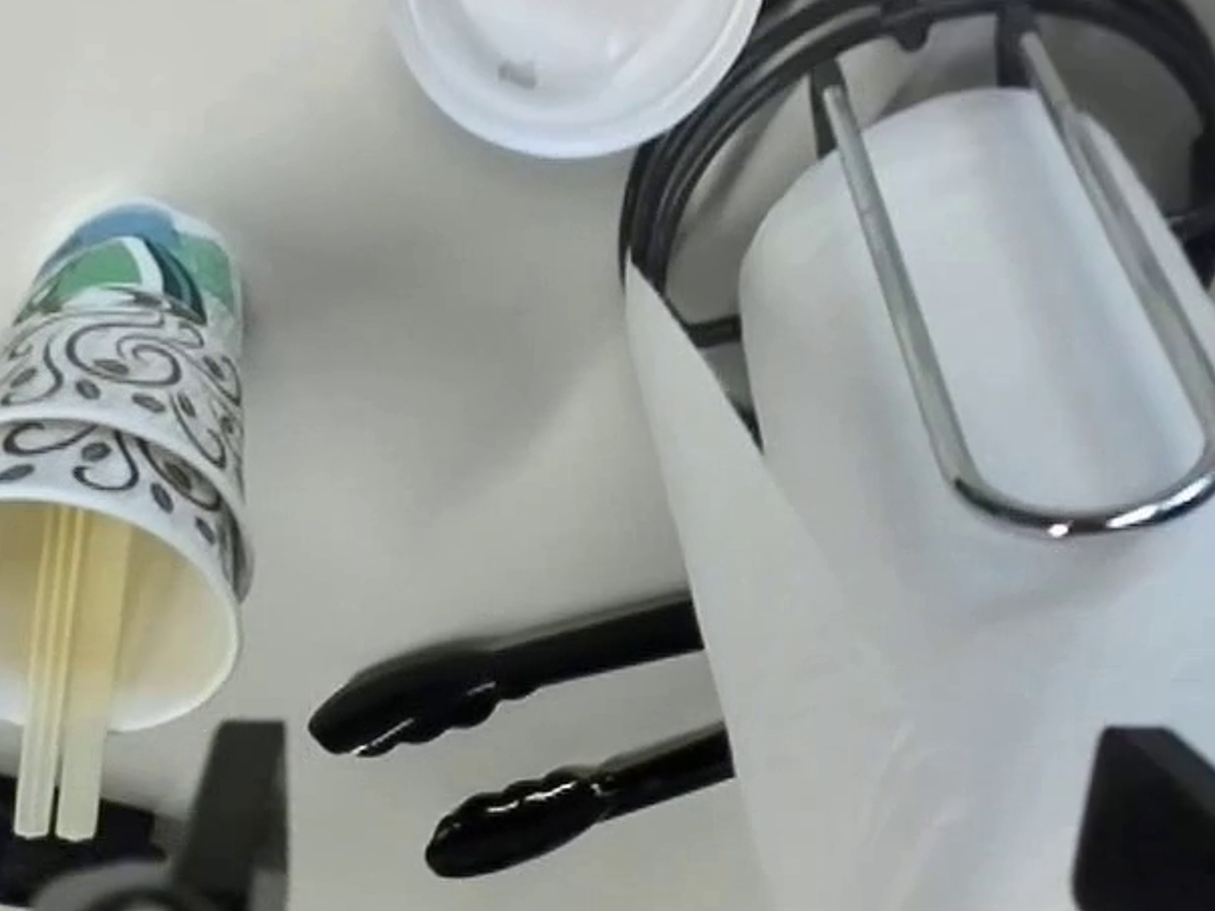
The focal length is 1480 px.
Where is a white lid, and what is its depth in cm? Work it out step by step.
Pixel: (571, 11)
Endpoints: (393, 33), (748, 33)
Size in the image = 748 - 393 = 355 px
Physical size ≈ 8.9 cm
Distance from the camera = focal length × physical size / size in the image = 1480 × 8.9 / 355 = 37.1 cm
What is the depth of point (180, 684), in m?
0.383
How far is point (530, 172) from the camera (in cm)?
42.0
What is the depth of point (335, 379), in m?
0.477
